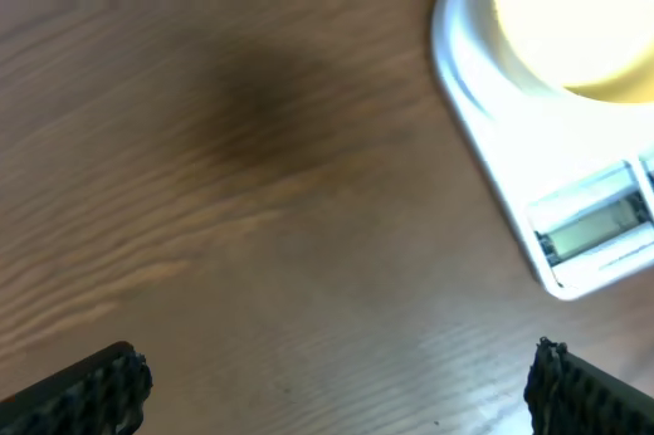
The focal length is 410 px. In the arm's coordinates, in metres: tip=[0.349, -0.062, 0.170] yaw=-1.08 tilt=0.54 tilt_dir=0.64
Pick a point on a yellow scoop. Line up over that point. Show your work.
Yellow scoop: at (626, 50)
Spot straight below the gripper: (362, 297)
Error right in the picture ≈ 0.147 m
Error up in the picture ≈ 0.142 m
Picture right, in the arm's axes = (cos(yaw), sin(yaw)) = (cos(-1.08), sin(-1.08)) = (0.471, -0.882)
Picture up, in the arm's axes = (-sin(yaw), cos(yaw)) = (0.882, 0.471)
Move = error right × picture right + error up × picture up = 0.147 × (0.471, -0.882) + 0.142 × (0.882, 0.471) = (0.194, -0.063) m
New position = tip + move = (0.349, -0.062) + (0.194, -0.063) = (0.543, -0.125) m
Length of the move = √(0.194² + (-0.063)²) = 0.204 m
Lined up already (within 0.02 m)? 0.204 ≥ 0.02, so no
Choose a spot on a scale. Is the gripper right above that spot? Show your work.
Scale: at (615, 174)
Spot straight below the gripper: (362, 297)
Error right in the picture ≈ 0.152 m
Error up in the picture ≈ 0.078 m
Picture right, in the arm's axes = (cos(yaw), sin(yaw)) = (cos(-1.08), sin(-1.08)) = (0.471, -0.882)
Picture up, in the arm's axes = (-sin(yaw), cos(yaw)) = (0.882, 0.471)
Move = error right × picture right + error up × picture up = 0.152 × (0.471, -0.882) + 0.078 × (0.882, 0.471) = (0.140, -0.097) m
New position = tip + move = (0.349, -0.062) + (0.140, -0.097) = (0.489, -0.159) m
Length of the move = √(0.140² + (-0.097)²) = 0.170 m
Lined up (within 0.02 m)? 0.170 ≥ 0.02, so no
